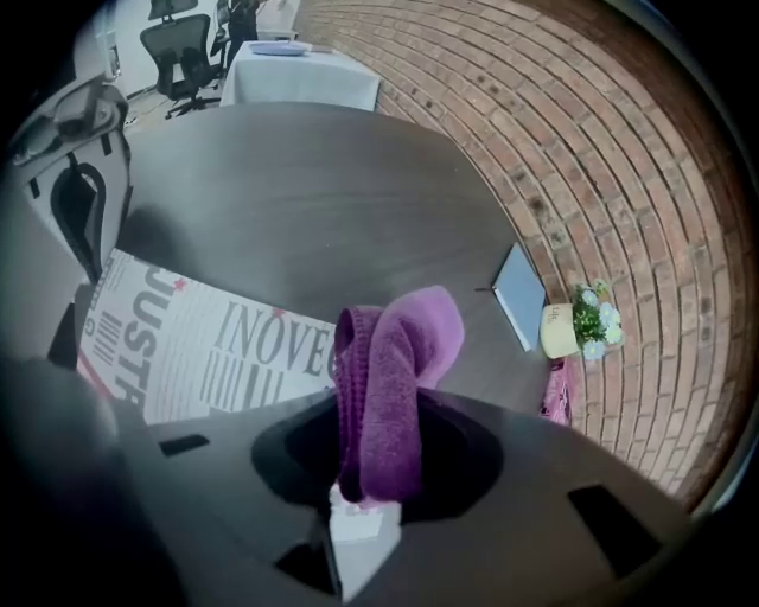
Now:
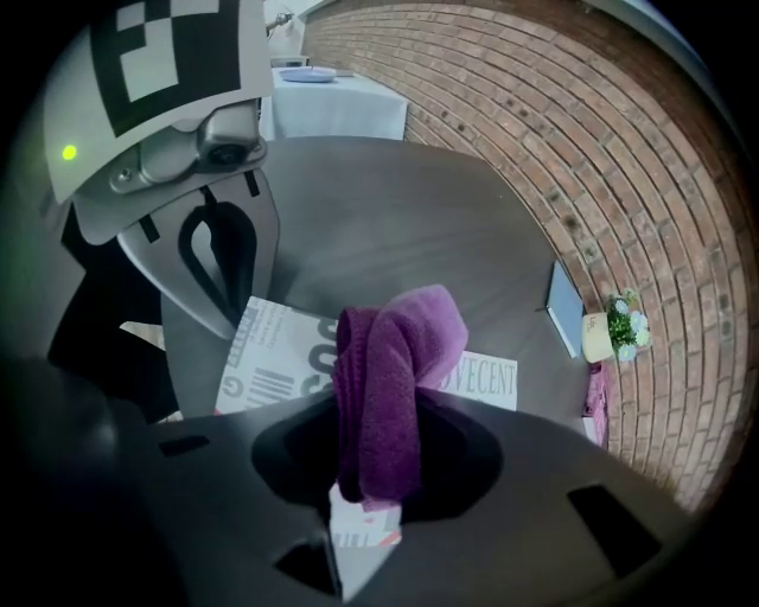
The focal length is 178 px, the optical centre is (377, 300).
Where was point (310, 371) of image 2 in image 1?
[134, 318]
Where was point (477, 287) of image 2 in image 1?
[387, 252]
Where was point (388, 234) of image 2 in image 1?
[278, 188]
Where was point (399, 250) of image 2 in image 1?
[284, 205]
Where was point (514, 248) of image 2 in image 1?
[458, 219]
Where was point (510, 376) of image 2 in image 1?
hidden
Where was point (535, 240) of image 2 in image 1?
[492, 218]
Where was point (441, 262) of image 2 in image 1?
[339, 220]
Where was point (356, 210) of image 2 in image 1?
[252, 167]
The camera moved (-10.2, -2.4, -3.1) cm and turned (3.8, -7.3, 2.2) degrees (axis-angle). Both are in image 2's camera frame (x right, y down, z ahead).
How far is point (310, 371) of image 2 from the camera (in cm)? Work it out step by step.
In image 1: (134, 318)
Lens distortion: too large to triangulate
Depth by eye ≈ 10.6 cm
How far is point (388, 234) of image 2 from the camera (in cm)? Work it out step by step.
In image 1: (278, 188)
Lens distortion: too large to triangulate
Depth by eye ≈ 21.1 cm
